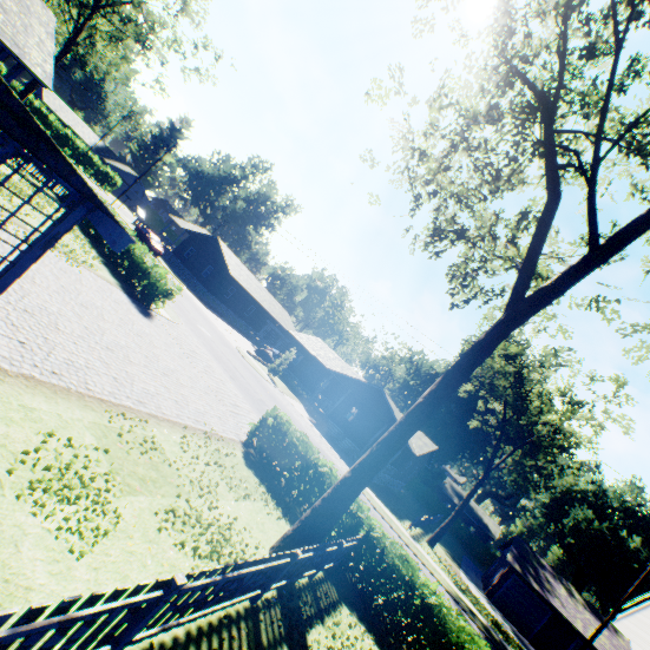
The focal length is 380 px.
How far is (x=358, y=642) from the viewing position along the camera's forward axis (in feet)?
29.2

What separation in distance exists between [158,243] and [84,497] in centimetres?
4182

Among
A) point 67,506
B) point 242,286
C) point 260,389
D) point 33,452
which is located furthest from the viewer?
point 242,286

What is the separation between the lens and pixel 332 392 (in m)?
43.0

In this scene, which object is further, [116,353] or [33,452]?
[116,353]

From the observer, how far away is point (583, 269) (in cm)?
880

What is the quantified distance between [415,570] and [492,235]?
33.6 feet

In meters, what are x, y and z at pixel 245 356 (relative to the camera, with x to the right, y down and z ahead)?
(-6.99, 2.92, 33.65)

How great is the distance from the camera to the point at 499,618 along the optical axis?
26893 millimetres

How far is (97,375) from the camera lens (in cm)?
982

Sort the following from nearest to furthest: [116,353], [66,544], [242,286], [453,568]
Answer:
1. [66,544]
2. [116,353]
3. [453,568]
4. [242,286]

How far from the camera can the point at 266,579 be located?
698 centimetres

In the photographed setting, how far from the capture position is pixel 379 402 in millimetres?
35477

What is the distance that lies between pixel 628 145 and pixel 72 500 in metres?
15.2

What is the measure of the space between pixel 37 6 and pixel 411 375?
182ft

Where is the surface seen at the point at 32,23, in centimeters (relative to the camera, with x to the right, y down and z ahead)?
(-1011, -1041, 1377)

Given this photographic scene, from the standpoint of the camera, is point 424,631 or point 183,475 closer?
point 183,475

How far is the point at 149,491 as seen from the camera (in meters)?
7.52

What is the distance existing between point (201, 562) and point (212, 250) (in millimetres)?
45843

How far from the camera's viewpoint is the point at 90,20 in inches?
1347

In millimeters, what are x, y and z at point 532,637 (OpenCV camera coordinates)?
(16324, 24610, 28263)

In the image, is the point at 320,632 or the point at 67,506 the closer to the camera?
the point at 67,506

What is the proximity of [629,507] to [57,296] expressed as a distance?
8270 centimetres
